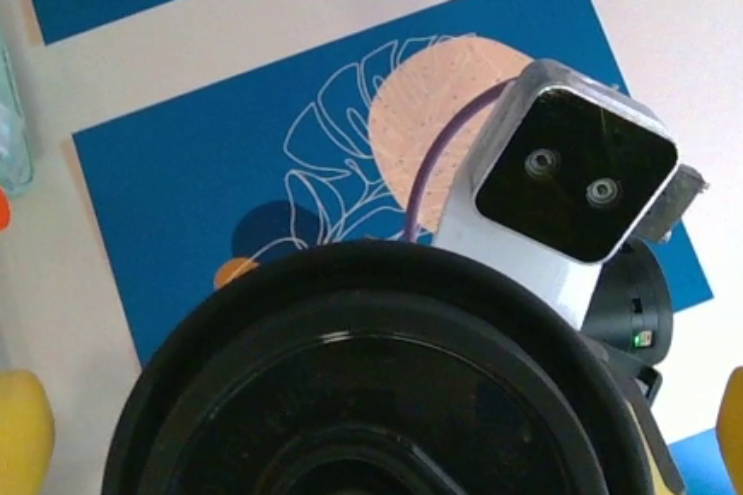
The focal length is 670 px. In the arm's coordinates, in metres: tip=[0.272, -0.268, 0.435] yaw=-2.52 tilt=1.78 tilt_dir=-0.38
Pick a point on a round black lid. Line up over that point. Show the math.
Round black lid: pixel (371, 429)
Where the gripper would land: (334, 424)
Error right in the picture ≈ 0.004 m
Error up in the picture ≈ 0.003 m
Picture right, in the arm's axes = (cos(yaw), sin(yaw)) = (cos(-2.52), sin(-2.52)) = (-0.813, -0.582)
Picture up, in the arm's axes = (-sin(yaw), cos(yaw)) = (0.582, -0.813)
Move = error right × picture right + error up × picture up = 0.004 × (-0.813, -0.582) + 0.003 × (0.582, -0.813) = (-0.002, -0.005) m
Target = tip + move = (0.272, -0.268) + (-0.002, -0.005) = (0.270, -0.273) m
Length of the move = √((-0.002)² + (-0.005)²) = 0.005 m
Lined up before the move (within 0.02 m)? 0.005 < 0.02, so yes
